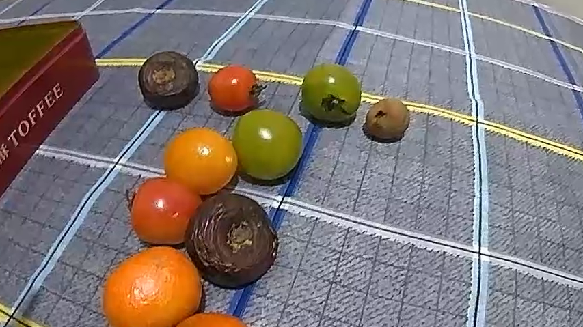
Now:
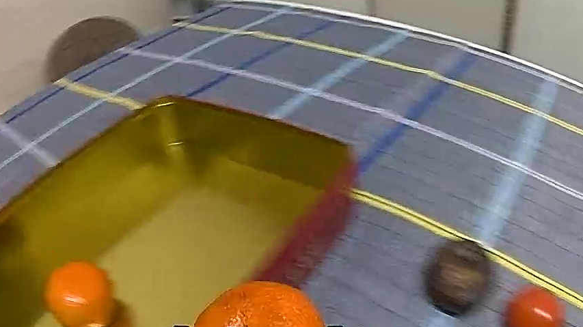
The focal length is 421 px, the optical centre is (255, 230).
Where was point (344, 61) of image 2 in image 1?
out of view
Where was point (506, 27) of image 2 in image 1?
out of view
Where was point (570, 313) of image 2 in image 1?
[285, 89]
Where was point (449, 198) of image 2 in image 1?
[179, 46]
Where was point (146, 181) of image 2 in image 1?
out of view
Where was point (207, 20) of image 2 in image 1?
out of view
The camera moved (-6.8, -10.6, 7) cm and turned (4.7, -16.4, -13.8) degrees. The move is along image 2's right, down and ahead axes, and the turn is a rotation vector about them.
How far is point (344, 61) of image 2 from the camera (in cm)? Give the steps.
Same point in image 1: out of view, so can't triangulate
Depth ≈ 44.4 cm
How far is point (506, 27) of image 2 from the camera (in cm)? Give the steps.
Same point in image 1: out of view, so can't triangulate
Depth ≈ 66.4 cm
